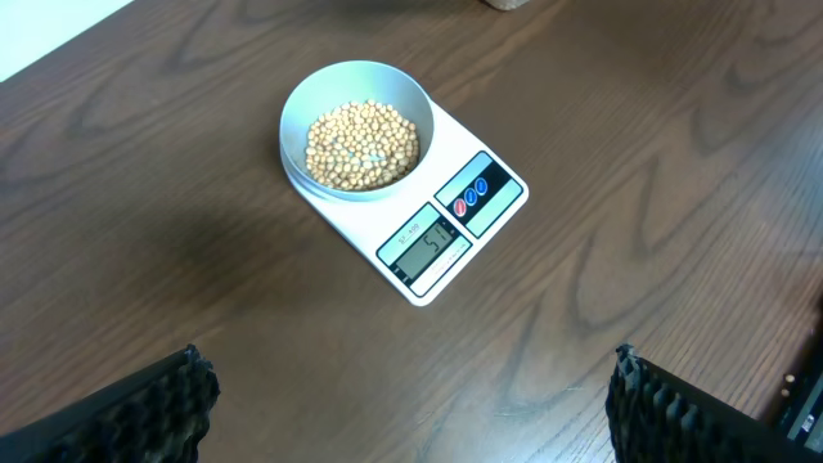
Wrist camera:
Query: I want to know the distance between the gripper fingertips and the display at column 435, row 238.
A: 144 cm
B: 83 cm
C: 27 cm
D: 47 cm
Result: C
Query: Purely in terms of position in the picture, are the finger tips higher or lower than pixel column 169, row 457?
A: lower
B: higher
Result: B
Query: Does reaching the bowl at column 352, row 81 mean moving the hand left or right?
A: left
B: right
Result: A
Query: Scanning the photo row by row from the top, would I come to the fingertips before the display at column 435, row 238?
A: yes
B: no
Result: B
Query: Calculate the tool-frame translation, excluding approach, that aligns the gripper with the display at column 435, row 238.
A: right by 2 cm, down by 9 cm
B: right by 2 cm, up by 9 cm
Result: A
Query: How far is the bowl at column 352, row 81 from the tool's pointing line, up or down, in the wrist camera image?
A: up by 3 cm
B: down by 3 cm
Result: A
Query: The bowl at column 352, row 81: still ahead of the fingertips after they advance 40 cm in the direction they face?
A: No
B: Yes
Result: A
